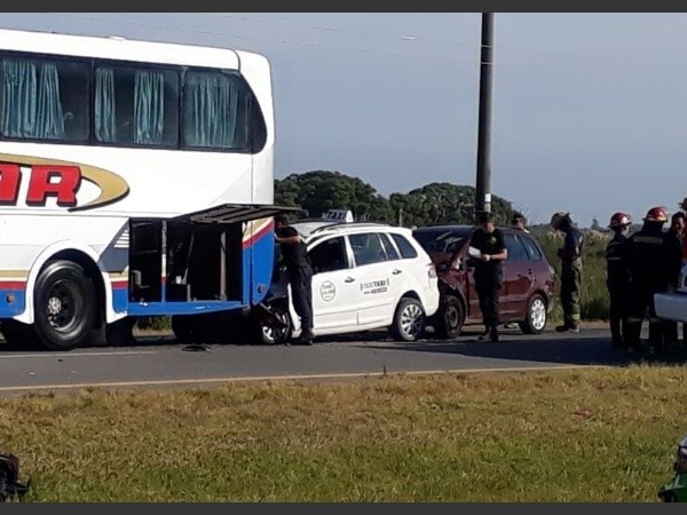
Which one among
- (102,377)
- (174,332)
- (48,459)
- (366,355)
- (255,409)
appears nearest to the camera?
(48,459)

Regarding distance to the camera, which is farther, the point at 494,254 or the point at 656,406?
the point at 494,254

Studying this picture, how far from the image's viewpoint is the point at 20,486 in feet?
31.5

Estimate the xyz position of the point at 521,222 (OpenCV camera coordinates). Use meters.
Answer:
(2.88, -0.57, 25.93)

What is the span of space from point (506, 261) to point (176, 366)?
8.23m

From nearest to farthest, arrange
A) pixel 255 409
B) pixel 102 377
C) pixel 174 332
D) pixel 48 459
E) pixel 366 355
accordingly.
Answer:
1. pixel 48 459
2. pixel 255 409
3. pixel 102 377
4. pixel 366 355
5. pixel 174 332

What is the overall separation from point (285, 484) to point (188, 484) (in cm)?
62

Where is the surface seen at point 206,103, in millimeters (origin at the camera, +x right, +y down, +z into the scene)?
(-1756, -1976, 20508)

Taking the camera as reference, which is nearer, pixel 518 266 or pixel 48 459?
pixel 48 459

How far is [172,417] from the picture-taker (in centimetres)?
1273

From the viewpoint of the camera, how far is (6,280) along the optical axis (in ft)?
60.7

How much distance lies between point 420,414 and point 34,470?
13.3ft

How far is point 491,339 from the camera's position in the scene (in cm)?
2125

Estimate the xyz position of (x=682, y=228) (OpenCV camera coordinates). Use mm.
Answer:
(4462, -384, 21097)

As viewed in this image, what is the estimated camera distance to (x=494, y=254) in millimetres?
20983

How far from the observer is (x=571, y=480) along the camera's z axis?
10734mm

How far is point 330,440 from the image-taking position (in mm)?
11867

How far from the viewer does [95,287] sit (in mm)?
19661

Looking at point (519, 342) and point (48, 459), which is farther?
point (519, 342)

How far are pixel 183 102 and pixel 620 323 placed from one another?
6.22 m

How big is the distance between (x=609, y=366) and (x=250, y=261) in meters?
5.56

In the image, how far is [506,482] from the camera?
1053cm

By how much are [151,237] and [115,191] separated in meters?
0.92
